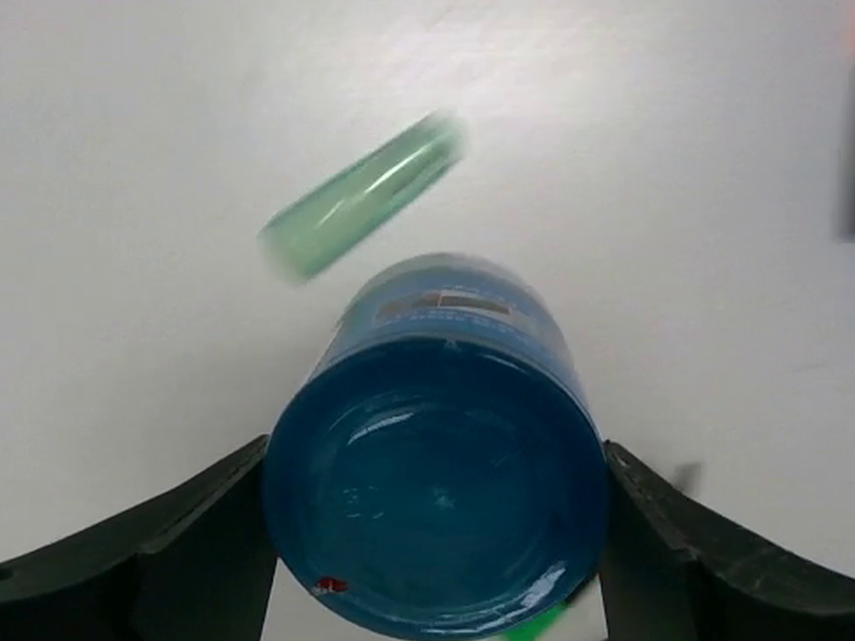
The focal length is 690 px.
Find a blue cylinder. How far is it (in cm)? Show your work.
Location: (435, 484)
Edges: (266, 512), (581, 400)
Span in pixels = √((581 − 266)² + (512 − 400)²) = 334 px
True span ≈ 6.1 cm
Distance = focal length × true span ÷ span in pixels = 690 × 6.1 ÷ 334 = 12.6 cm
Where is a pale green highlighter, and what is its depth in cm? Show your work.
Location: (314, 230)
Edges: (272, 260), (460, 135)
Span in pixels = √((460 − 272)² + (260 − 135)²) = 226 px
True span ≈ 9.3 cm
Distance = focal length × true span ÷ span in pixels = 690 × 9.3 ÷ 226 = 28.4 cm
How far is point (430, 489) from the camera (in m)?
0.13
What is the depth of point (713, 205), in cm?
29.2
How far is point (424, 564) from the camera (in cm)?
13.0
